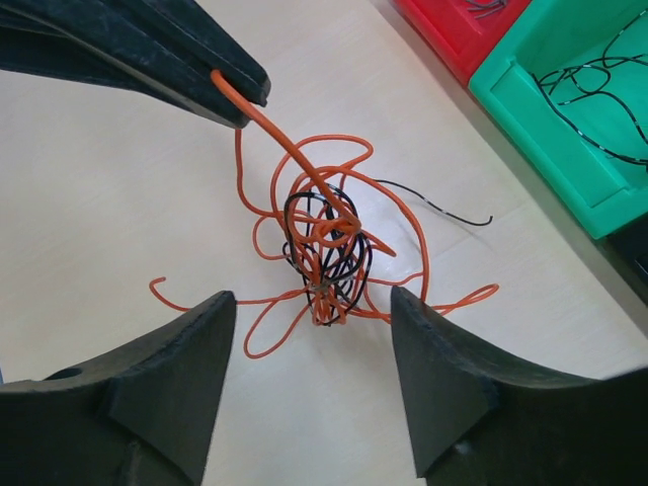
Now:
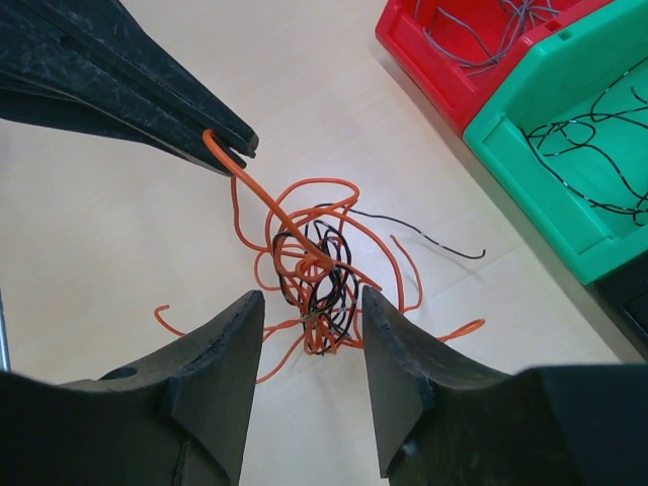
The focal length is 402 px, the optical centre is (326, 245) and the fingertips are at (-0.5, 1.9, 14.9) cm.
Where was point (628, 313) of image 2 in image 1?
[642, 267]
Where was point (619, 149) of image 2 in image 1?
[634, 96]
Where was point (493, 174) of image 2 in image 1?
[501, 126]
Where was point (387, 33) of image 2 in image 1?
out of view
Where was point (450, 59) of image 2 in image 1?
[455, 0]
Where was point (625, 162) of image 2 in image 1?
[640, 109]
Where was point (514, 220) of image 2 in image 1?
[520, 175]
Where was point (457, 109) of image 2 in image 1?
[462, 55]
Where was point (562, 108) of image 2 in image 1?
[573, 53]
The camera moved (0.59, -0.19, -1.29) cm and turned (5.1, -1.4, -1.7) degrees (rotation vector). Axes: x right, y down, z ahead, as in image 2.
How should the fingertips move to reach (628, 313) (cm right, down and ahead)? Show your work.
In image 1: (642, 267)
Lens distortion: small
Corrected for the turn = (642, 267) rotated by (-5.1, 1.4, 1.7) degrees = (660, 314)
Shift in x = 660 − 628 = 32 px
Pixels from centre = 660 − 326 = 334 px
Depth = (focal length × move right − pixels from centre × move ahead) / shift = (402 × 0.59 − 334 × (-1.29)) / 32 = (237.18 − (-430.86)) / 32 = 668.04 / 32 = 20.9 cm
Right of the camera ≈ 16.0 cm
Down from the camera ≈ 3.6 cm
Offset = (right, down, depth) − fingertips = (16.0, 3.6, 20.9) − (-0.5, 1.9, 14.9) = (16.5, 1.7, 6.0) cm
Between the fingers? no
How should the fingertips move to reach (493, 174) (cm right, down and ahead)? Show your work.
In image 1: (501, 126)
Lens distortion: small
Corrected for the turn = (501, 126) rotated by (-5.1, 1.4, 1.7) degrees = (512, 168)
Shift in x = 512 − 493 = 19 px
Pixels from centre = 512 − 326 = 186 px
Depth = (focal length × move right − pixels from centre × move ahead) / shift = (402 × 0.59 − 186 × (-1.29)) / 19 = (237.18 − (-239.94)) / 19 = 477.12 / 19 = 25.1 cm
Right of the camera ≈ 10.6 cm
Down from the camera ≈ -4.5 cm
Offset = (right, down, depth) − fingertips = (10.6, -4.5, 25.1) − (-0.5, 1.9, 14.9) = (11.1, -6.4, 10.2) cm
Between the fingers? no
